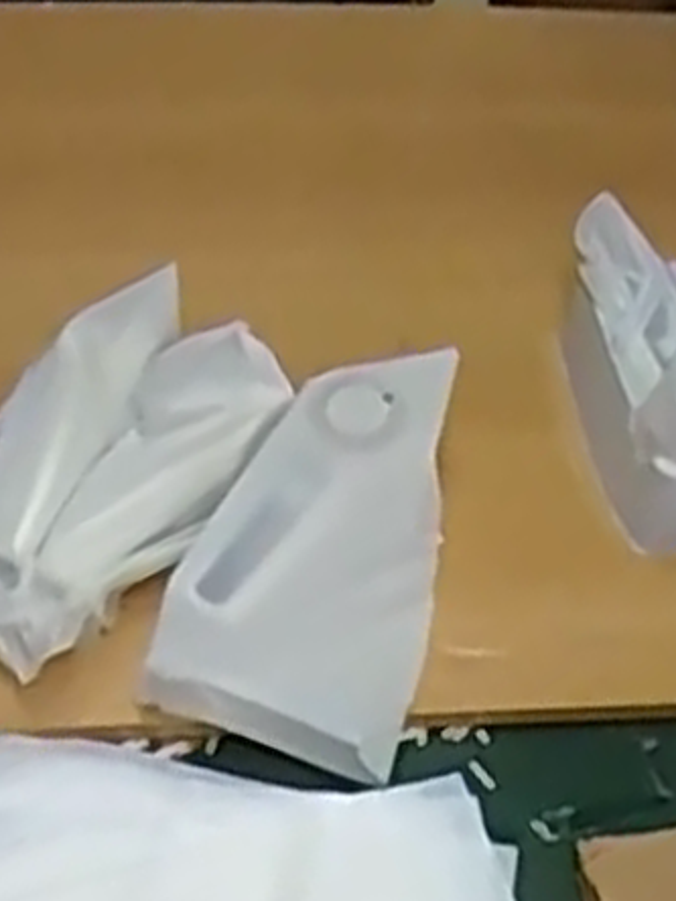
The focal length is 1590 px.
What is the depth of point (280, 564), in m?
0.73
